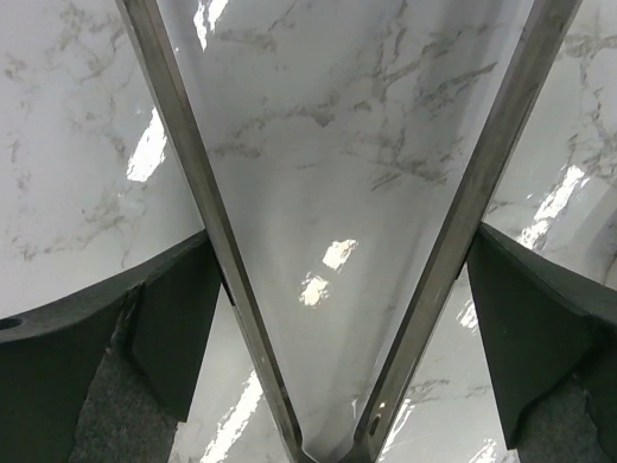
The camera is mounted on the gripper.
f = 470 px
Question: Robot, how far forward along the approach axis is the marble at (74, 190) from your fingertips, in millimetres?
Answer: ~8 millimetres

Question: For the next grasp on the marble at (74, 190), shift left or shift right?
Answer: left

